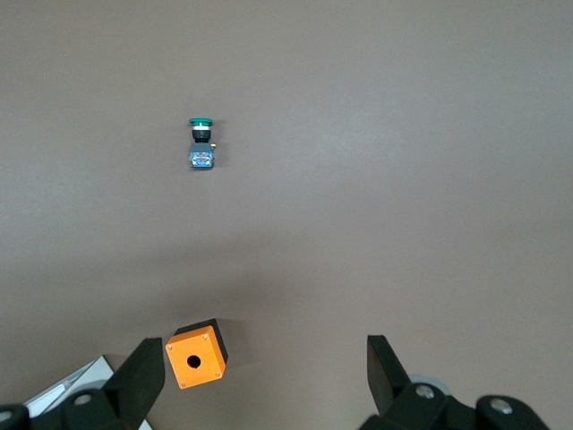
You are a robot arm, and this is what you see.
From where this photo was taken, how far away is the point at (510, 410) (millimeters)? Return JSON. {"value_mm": 93}
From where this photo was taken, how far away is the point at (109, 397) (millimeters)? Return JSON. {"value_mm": 112}
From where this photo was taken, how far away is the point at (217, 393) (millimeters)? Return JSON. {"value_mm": 618}
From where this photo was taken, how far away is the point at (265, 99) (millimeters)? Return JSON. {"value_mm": 563}
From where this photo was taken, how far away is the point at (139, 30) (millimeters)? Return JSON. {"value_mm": 551}
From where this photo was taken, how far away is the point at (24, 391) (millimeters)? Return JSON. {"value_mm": 614}
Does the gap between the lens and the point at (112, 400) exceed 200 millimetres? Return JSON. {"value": false}
